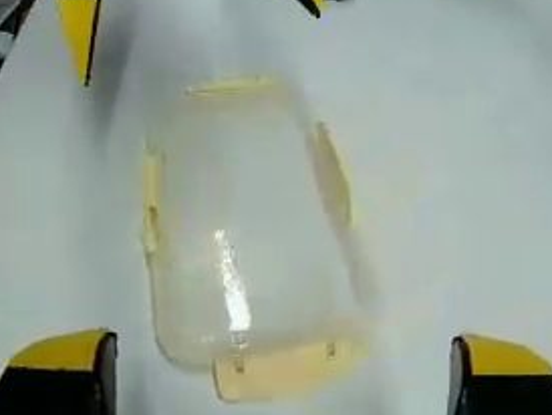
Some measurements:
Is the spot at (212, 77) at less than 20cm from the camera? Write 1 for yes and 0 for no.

0

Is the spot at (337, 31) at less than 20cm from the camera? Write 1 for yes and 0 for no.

0

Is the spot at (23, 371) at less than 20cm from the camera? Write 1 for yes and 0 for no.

1

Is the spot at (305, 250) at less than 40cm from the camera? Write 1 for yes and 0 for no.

1

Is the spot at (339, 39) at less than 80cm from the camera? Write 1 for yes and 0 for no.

1

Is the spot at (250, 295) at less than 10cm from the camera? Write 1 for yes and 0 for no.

0

